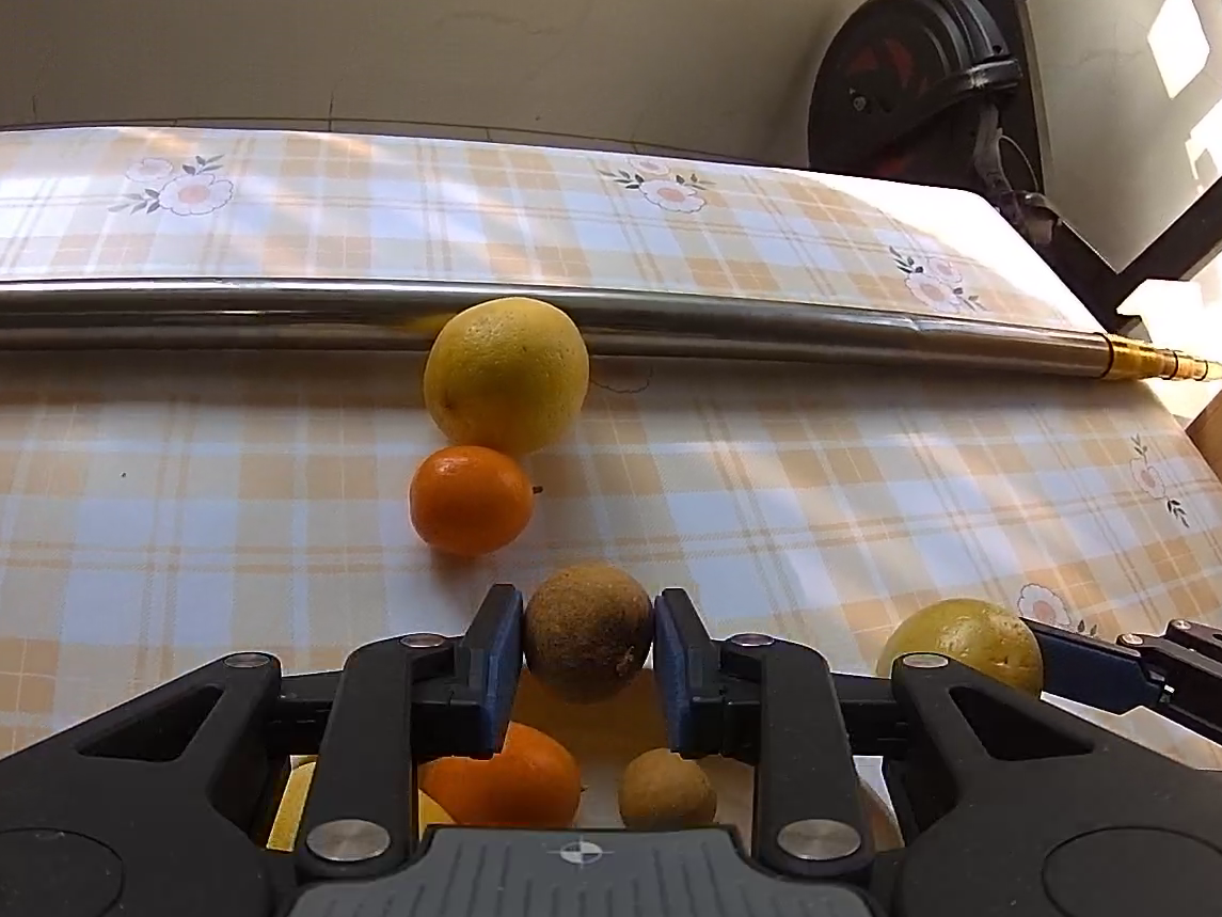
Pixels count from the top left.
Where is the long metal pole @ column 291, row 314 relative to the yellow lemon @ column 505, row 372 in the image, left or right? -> Left
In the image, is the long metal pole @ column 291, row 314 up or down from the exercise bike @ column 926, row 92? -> Down
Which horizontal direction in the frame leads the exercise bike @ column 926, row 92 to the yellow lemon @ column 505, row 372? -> Left
